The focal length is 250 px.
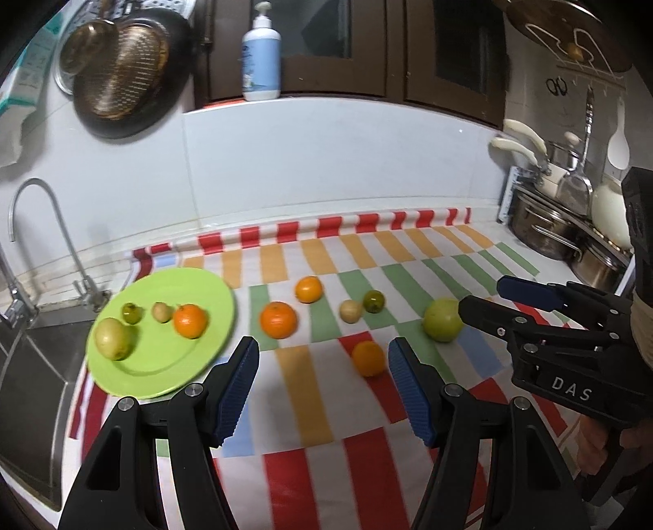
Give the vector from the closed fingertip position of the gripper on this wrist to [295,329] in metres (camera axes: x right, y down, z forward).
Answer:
(-0.030, 0.022, 0.139)

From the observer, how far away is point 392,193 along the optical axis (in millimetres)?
464

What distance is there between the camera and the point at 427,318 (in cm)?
26.0

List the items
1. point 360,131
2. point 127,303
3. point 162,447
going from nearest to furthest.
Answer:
point 162,447 → point 127,303 → point 360,131

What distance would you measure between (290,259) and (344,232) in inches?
4.92

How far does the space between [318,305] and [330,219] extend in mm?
184

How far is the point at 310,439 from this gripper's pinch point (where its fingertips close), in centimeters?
11.2

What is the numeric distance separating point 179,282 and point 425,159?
1.622ft

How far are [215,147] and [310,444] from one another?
0.408 metres

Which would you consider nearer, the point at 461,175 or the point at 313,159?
the point at 313,159

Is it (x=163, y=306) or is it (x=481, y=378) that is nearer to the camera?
(x=481, y=378)

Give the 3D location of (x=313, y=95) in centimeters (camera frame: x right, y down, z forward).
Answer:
(-1.8, -33.3, 37.0)

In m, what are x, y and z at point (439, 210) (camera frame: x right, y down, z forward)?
(0.250, -0.142, 0.486)

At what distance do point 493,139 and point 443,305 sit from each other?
1.517 ft

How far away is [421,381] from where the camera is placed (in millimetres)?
80

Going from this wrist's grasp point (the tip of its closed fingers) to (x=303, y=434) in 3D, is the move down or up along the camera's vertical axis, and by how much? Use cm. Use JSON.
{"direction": "down", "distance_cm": 9.8}

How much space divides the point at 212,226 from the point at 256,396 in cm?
31.0

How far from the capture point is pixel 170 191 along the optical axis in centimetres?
34.6

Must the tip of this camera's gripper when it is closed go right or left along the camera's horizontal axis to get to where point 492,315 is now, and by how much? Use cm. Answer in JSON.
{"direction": "right", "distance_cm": 9.6}

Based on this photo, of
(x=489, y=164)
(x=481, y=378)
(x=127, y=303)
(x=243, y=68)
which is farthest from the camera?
(x=489, y=164)

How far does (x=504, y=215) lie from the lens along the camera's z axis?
0.534 metres

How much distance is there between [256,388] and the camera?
216mm

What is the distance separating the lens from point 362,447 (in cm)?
17.1

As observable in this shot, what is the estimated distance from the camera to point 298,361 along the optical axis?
24.4cm

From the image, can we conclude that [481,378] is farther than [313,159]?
No

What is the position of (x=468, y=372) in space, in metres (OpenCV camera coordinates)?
(0.156, 0.102, 0.223)

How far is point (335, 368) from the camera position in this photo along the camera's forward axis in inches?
9.34
